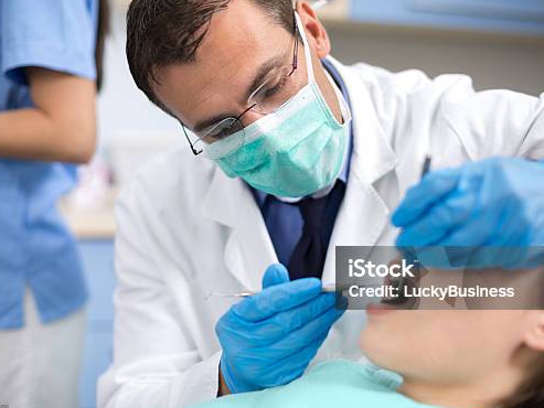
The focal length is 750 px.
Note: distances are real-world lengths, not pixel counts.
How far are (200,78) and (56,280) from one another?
0.62 meters

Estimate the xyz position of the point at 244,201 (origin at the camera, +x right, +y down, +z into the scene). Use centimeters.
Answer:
(-5, -1, 137)

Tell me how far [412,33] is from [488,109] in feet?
6.73

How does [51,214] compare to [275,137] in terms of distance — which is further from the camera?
[51,214]

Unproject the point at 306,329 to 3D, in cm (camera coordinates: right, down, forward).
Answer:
(5, 18, 108)

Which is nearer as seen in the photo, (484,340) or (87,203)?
(484,340)

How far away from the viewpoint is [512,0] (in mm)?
3015

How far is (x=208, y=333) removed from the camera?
1.41 meters

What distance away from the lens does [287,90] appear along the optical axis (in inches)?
46.6

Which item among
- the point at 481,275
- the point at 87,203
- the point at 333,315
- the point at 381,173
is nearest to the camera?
the point at 481,275

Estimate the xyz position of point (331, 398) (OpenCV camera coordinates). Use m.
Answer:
(0.08, 0.26, 1.00)

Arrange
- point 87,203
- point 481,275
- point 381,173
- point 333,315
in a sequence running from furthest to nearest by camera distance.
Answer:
point 87,203 → point 381,173 → point 333,315 → point 481,275

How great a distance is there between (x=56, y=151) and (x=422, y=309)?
78 cm

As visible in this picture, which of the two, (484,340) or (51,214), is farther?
(51,214)

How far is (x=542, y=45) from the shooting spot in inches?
132

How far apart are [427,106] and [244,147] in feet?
1.20

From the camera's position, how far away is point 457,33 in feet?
10.3

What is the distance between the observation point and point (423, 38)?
10.7 ft

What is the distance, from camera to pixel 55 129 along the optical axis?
1.39 m

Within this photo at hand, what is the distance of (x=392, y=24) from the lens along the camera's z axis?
300 centimetres

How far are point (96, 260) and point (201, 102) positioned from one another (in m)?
1.59

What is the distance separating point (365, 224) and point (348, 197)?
0.06 meters

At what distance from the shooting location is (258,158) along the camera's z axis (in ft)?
3.89
